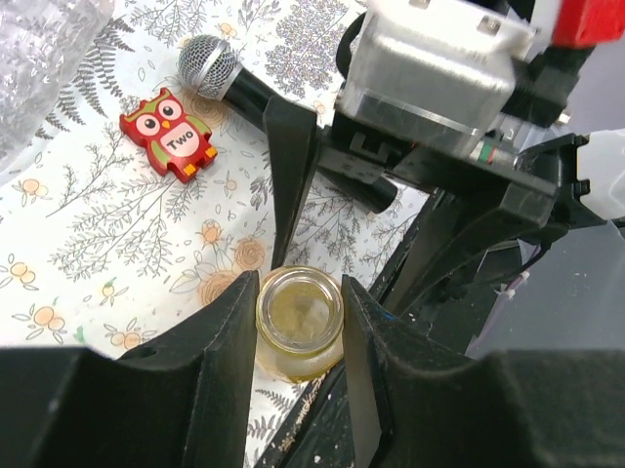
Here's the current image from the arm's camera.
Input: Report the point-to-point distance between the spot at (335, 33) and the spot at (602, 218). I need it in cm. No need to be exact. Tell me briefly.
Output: Roughly 33 cm.
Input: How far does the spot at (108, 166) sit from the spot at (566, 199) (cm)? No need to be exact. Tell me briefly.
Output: Best guess: 38 cm.
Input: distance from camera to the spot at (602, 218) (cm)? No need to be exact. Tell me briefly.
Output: The camera is 33 cm from the spot at (602, 218).
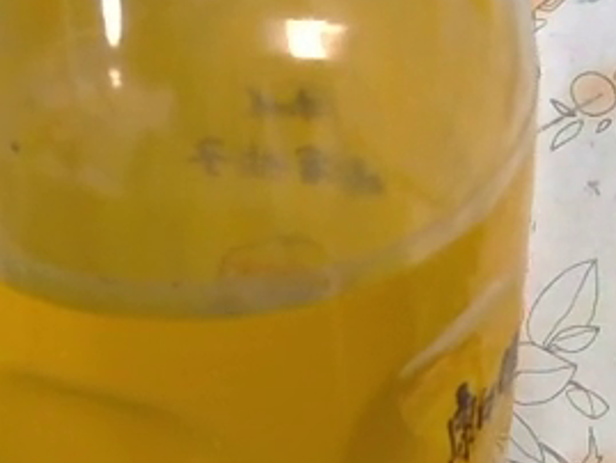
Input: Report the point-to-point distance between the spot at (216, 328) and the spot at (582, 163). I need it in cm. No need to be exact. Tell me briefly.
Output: Roughly 20 cm.
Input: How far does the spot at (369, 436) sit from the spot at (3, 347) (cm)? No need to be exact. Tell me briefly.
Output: Best guess: 3 cm.
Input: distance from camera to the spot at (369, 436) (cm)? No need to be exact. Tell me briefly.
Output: The camera is 6 cm from the spot at (369, 436).
